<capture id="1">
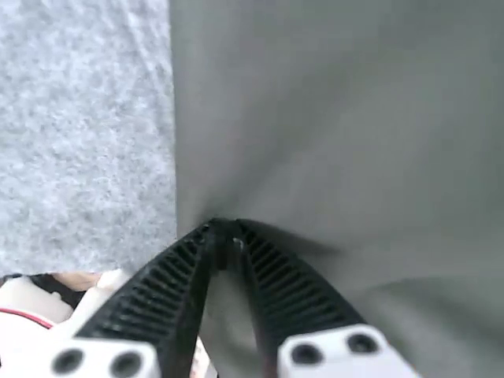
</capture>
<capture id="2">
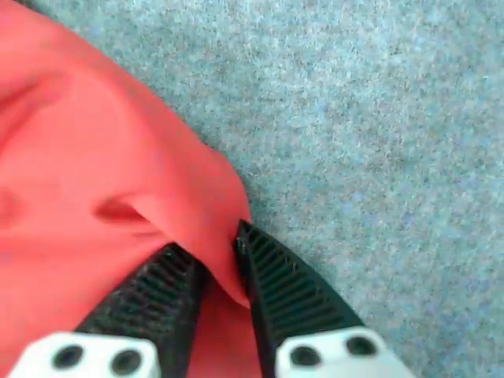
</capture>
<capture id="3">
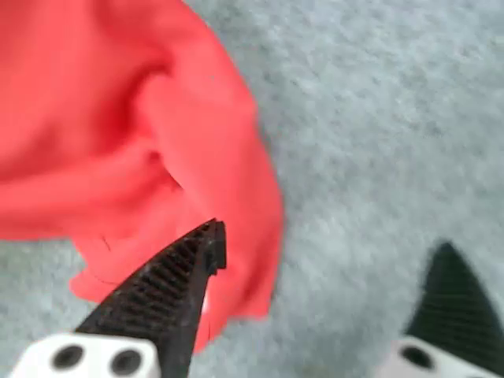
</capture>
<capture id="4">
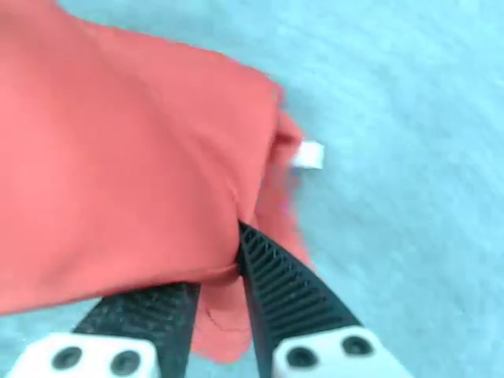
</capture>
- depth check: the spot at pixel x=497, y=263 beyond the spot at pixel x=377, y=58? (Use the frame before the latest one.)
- yes
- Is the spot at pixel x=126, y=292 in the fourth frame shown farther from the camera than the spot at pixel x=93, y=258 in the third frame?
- no
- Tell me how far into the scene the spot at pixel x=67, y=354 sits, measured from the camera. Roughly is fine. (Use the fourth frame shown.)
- about 8cm
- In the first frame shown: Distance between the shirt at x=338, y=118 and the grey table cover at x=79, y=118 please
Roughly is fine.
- about 9cm
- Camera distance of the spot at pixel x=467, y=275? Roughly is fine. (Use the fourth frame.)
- about 24cm
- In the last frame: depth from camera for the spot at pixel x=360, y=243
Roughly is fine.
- about 22cm
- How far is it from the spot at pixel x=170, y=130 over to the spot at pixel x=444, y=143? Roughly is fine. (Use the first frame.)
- about 9cm
